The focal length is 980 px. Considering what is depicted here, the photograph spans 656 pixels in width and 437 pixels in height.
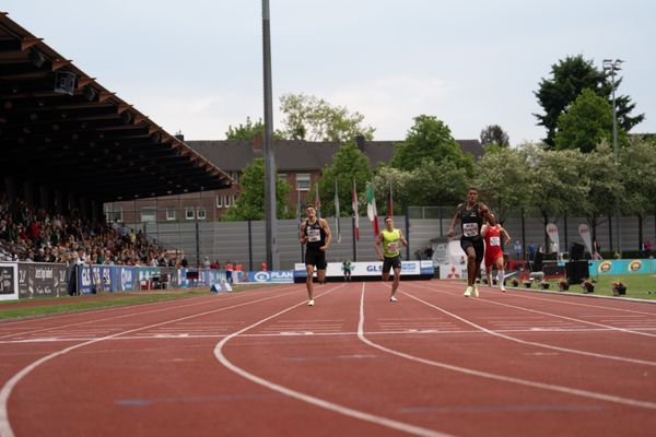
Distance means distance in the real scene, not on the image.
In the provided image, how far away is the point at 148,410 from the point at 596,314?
1132 centimetres

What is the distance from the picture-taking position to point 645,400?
20.8 ft

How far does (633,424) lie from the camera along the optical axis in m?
5.48

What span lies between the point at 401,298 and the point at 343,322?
32.7ft

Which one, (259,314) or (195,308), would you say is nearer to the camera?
(259,314)

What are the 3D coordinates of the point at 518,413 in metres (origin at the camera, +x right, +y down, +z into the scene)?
(1.16, 1.18, 5.94)

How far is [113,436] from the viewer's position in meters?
5.50

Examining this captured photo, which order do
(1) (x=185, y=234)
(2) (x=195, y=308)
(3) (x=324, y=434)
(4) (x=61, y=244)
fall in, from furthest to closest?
(1) (x=185, y=234) → (4) (x=61, y=244) → (2) (x=195, y=308) → (3) (x=324, y=434)

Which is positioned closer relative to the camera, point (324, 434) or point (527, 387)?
point (324, 434)

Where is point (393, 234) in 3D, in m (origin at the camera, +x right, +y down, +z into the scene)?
(1.45, 0.35, 21.78)

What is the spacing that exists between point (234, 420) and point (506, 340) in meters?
5.98

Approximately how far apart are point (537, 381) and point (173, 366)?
3522 millimetres

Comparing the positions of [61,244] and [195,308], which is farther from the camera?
[61,244]

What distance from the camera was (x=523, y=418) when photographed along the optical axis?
18.8 ft

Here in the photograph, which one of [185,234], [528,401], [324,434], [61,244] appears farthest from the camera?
[185,234]

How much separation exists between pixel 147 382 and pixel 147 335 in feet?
18.8

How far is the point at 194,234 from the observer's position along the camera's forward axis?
67688 mm

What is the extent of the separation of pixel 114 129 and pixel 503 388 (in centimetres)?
3415

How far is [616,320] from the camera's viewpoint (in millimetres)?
14477

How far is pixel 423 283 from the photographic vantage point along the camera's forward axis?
48688mm

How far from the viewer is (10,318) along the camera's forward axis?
19266 mm

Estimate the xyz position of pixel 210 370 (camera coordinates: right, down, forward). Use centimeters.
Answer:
(-105, 136, 871)

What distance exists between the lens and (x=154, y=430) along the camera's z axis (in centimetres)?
561
